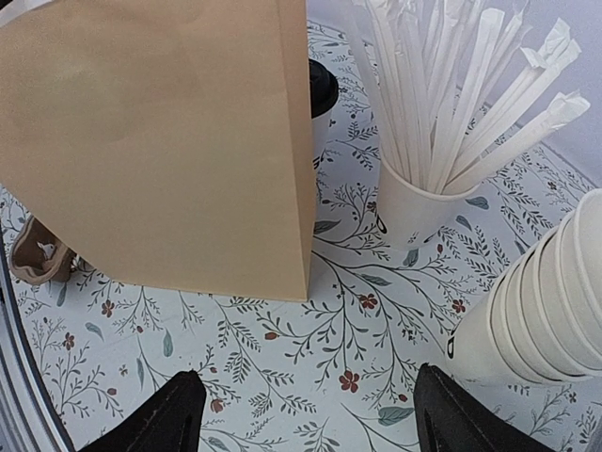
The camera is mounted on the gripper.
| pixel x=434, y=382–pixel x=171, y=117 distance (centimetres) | 12.7 |
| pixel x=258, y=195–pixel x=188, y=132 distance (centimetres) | 4.7 |
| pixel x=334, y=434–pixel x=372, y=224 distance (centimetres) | 20.7 |
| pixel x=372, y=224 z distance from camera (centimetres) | 32.9 |
